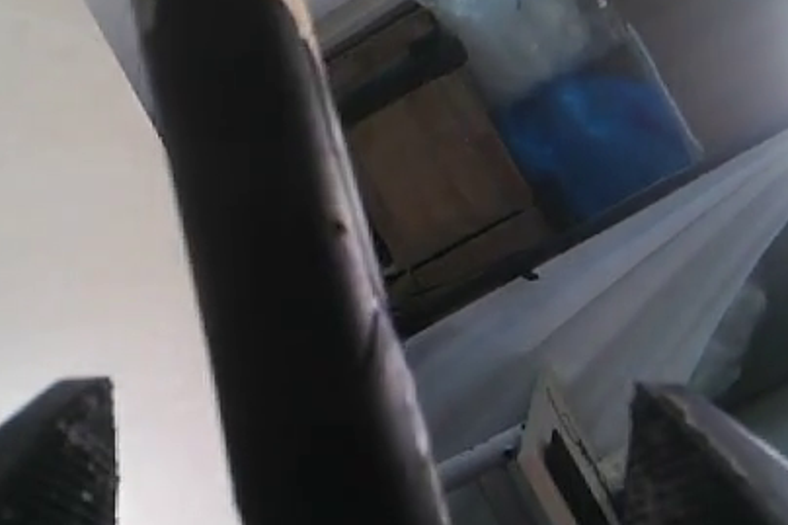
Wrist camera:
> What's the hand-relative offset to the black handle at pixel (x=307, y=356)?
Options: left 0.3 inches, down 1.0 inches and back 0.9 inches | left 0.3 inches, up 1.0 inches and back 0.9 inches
left 0.3 inches, up 1.0 inches and back 0.9 inches
